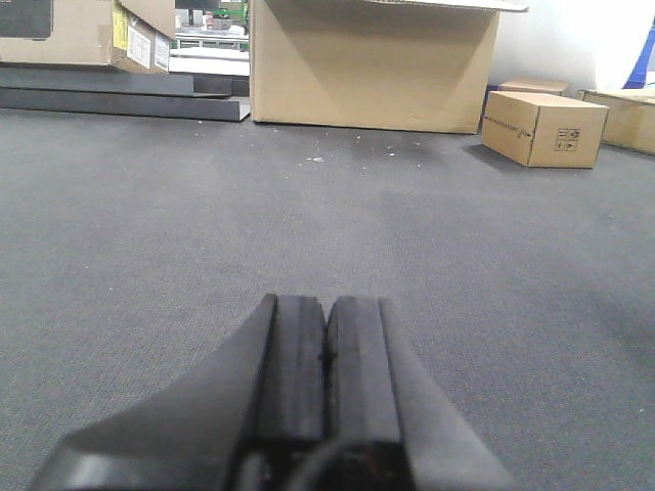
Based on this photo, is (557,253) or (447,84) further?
(447,84)

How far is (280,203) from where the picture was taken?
58.4 centimetres

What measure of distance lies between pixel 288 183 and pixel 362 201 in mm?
104

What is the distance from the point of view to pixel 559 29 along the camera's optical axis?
102.9 cm

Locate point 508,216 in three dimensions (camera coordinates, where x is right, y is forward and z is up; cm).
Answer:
(22.2, 58.7, 0.8)

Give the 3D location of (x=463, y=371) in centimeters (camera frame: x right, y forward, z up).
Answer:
(9.4, 32.4, -9.5)

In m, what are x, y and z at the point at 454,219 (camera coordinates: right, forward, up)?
(0.157, 0.570, 0.004)

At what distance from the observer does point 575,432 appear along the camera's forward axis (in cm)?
28.1

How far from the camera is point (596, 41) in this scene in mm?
1011

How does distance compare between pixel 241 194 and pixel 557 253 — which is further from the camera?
pixel 241 194

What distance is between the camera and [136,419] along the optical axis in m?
0.068

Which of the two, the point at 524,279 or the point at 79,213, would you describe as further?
the point at 79,213

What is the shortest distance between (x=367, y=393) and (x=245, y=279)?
13.36 inches

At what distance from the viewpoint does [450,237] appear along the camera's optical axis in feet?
1.706

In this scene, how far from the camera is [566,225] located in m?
0.572

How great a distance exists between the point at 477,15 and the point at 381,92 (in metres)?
0.212

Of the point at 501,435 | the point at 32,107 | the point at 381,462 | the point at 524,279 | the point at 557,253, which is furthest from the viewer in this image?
the point at 32,107

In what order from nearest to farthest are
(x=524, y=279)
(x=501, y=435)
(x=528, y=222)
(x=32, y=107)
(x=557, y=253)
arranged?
(x=501, y=435) → (x=524, y=279) → (x=557, y=253) → (x=528, y=222) → (x=32, y=107)

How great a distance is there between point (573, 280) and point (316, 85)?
2.007 ft

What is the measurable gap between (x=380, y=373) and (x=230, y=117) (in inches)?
35.93

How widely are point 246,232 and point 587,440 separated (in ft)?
1.089

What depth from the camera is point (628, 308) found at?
1.344 ft

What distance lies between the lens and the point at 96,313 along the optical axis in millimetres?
358
